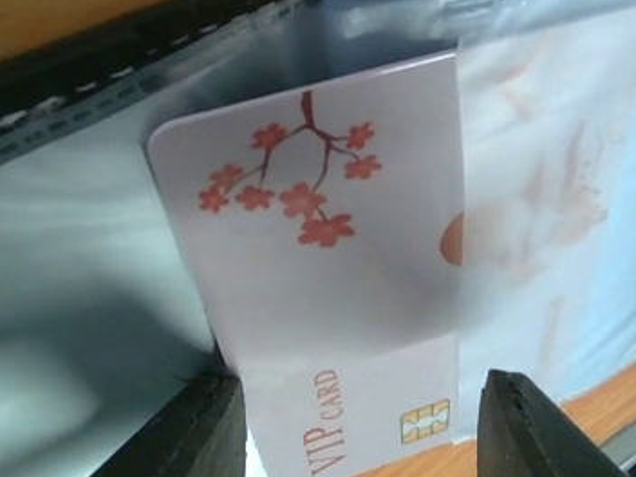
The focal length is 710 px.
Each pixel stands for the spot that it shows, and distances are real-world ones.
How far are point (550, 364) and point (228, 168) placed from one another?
0.287 feet

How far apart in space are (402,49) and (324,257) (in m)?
0.028

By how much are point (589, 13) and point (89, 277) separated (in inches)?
2.45

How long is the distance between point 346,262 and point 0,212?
0.040 metres

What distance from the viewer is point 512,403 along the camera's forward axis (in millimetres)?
84

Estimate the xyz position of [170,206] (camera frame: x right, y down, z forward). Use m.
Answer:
(-0.015, -0.003, 0.074)

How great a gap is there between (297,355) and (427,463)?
0.282ft

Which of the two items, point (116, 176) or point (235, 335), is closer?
point (116, 176)

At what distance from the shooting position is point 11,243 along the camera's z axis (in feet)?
0.227

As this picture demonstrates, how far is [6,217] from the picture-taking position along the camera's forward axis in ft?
0.221

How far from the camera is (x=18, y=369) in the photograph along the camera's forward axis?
0.080 m

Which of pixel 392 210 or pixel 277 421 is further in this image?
pixel 277 421

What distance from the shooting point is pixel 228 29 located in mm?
65

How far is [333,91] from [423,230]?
0.088ft

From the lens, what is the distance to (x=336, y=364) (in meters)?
0.103

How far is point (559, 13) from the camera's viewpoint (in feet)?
0.245

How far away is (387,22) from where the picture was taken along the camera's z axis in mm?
68

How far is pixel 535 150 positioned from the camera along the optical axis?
0.292 ft

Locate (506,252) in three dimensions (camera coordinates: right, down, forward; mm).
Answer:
(27, 2, 102)

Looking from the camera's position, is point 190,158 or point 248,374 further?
point 248,374

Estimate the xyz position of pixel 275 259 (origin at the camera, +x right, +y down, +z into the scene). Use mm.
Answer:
(-5, 2, 84)
